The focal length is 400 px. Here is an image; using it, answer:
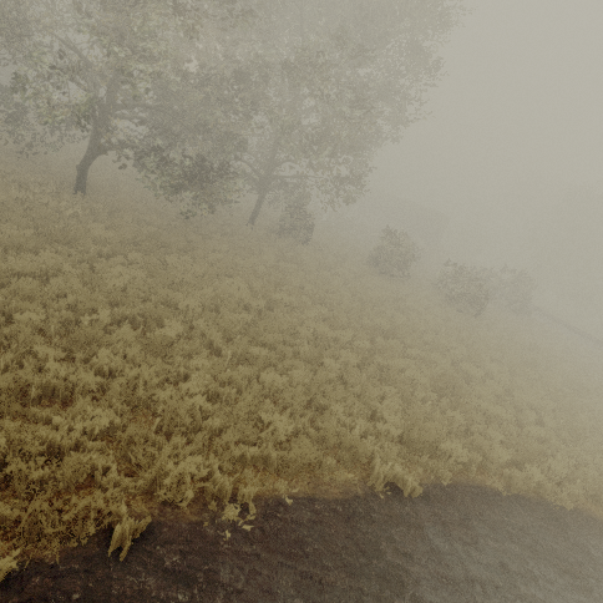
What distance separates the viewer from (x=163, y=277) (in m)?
11.8

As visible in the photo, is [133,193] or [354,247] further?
[354,247]

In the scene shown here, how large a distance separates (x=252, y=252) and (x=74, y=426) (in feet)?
42.3

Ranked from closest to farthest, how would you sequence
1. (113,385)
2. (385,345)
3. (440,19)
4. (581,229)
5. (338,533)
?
(338,533) → (113,385) → (385,345) → (440,19) → (581,229)

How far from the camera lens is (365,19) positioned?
16841 millimetres

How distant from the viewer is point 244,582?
5.27 m

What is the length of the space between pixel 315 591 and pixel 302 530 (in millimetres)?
868

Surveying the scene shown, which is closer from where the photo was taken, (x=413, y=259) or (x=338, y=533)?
(x=338, y=533)

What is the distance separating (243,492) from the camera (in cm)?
624

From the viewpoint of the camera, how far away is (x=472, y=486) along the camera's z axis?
339 inches

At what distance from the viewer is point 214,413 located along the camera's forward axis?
7.68 meters

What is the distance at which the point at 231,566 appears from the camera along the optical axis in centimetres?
540

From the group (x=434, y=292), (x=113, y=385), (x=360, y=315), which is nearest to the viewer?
(x=113, y=385)

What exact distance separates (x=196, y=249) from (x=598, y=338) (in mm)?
33644

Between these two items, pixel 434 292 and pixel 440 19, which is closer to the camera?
pixel 440 19

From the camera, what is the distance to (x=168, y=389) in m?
7.43

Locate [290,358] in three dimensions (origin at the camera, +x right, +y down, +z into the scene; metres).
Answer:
(-0.25, 1.47, 10.69)

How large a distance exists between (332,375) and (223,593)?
570 cm

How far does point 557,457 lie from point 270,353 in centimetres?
803

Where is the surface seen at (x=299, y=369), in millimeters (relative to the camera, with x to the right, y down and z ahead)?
(-14, 1635, 9894)

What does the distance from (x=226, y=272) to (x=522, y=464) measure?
36.3ft

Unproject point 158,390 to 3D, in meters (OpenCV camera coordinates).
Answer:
(-2.60, 1.61, 7.65)
